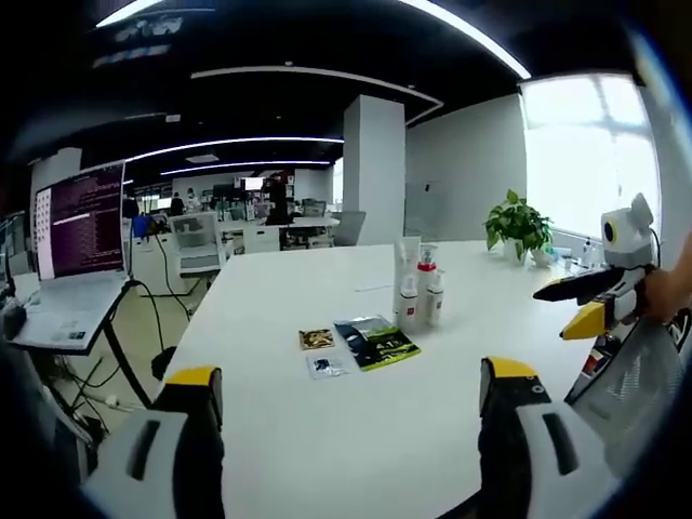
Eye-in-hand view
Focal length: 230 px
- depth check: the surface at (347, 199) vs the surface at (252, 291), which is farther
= surface at (347, 199)
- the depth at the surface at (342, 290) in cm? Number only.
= 65.3
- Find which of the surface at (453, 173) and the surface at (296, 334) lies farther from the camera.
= surface at (453, 173)
